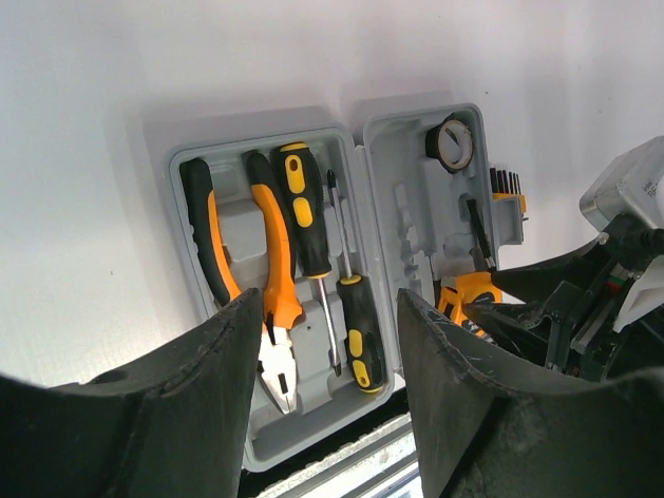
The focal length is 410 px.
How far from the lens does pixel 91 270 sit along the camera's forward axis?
0.214 meters

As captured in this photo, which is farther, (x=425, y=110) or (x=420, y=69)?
(x=420, y=69)

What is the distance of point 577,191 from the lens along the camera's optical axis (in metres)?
0.451

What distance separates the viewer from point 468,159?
0.330m

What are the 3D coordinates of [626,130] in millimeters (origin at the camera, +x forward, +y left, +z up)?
(496, -362, 146)

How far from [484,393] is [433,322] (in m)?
0.044

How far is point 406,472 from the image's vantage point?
0.348m

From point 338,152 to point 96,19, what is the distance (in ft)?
0.474

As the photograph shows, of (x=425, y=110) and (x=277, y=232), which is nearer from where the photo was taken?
(x=277, y=232)

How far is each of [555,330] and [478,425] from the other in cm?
16.6

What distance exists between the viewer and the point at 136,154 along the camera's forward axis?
220 mm

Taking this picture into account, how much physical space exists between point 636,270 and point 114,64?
275mm

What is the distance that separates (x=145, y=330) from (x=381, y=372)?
0.157m

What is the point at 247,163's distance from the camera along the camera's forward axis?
236 mm

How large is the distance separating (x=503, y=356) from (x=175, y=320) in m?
0.199

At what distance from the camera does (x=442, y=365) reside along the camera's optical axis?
89mm

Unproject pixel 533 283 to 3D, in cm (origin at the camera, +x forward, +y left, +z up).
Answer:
(28.7, -14.2, -2.4)

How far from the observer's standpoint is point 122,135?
0.216 meters

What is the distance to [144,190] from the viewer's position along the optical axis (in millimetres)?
224

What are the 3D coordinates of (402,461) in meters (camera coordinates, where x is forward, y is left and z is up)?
(0.344, -0.060, -0.180)

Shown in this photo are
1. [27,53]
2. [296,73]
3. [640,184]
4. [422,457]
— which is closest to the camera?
[422,457]

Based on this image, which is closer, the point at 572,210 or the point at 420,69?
the point at 420,69

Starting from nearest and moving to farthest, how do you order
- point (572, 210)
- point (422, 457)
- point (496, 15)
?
point (422, 457), point (496, 15), point (572, 210)
